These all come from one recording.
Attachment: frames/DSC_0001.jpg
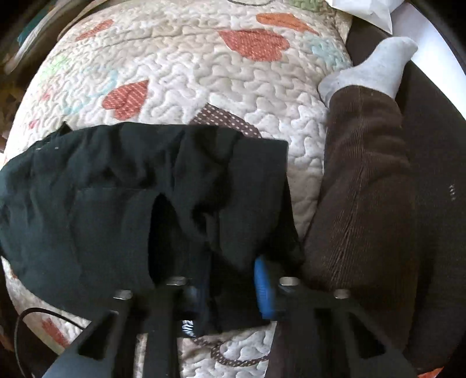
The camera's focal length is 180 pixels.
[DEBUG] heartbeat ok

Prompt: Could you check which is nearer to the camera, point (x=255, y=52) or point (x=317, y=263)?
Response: point (x=317, y=263)

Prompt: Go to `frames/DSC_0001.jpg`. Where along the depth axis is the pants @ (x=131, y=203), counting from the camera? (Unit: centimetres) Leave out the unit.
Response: 12.2

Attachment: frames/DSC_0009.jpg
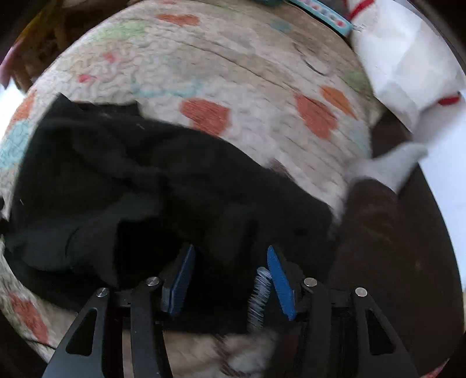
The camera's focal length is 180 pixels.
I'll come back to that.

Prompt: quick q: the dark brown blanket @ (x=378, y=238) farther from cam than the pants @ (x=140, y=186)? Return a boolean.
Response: true

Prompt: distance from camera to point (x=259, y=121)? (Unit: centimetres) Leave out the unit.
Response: 21.0

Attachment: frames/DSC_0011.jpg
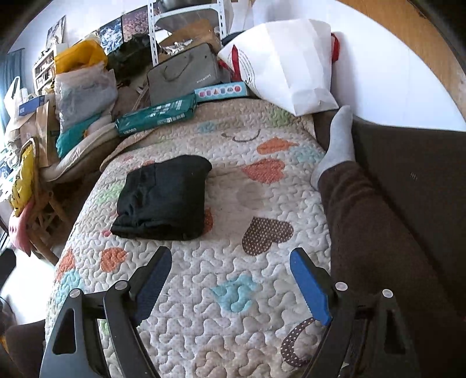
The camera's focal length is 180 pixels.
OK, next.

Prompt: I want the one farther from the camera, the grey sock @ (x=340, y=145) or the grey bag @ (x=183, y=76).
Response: grey bag

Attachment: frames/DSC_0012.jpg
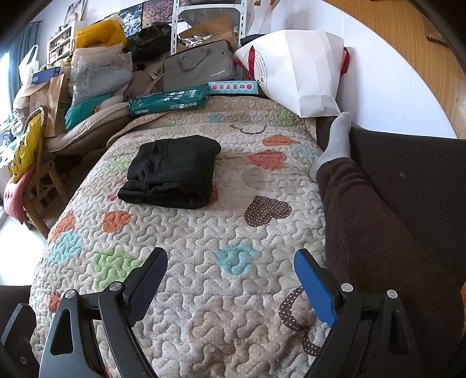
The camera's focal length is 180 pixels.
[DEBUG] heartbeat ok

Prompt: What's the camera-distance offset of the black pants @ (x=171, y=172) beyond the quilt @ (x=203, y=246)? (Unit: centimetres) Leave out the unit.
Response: 3.9

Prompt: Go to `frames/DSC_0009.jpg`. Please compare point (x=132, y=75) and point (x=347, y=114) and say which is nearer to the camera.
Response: point (x=132, y=75)

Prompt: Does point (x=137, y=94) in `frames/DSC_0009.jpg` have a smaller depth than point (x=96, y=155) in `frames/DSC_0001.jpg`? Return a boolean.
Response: false

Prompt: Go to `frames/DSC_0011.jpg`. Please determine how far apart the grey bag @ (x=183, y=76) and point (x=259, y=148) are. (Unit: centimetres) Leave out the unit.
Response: 57.5

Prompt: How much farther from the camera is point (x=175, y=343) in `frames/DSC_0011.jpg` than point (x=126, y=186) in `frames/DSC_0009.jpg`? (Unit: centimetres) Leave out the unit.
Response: 2.8

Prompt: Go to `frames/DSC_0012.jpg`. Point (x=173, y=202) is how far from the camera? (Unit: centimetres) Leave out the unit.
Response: 29.6

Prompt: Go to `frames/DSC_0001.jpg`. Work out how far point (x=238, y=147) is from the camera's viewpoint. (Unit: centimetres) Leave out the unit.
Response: 12.9

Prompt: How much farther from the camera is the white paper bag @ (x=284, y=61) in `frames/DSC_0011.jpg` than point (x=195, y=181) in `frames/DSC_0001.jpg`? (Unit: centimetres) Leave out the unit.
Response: 26.4

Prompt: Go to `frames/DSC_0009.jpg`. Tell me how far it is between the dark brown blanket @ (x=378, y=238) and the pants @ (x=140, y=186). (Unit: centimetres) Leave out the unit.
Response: 25.3

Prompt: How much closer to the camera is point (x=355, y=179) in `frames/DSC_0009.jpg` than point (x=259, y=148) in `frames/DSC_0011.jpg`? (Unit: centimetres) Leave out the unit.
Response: 21.5

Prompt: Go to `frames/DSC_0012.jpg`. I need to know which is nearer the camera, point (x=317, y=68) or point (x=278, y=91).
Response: point (x=317, y=68)

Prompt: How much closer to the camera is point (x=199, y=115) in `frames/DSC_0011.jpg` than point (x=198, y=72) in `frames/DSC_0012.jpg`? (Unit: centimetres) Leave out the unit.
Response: 10.6

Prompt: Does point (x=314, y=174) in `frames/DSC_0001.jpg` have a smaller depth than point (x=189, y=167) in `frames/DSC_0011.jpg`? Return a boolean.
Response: true

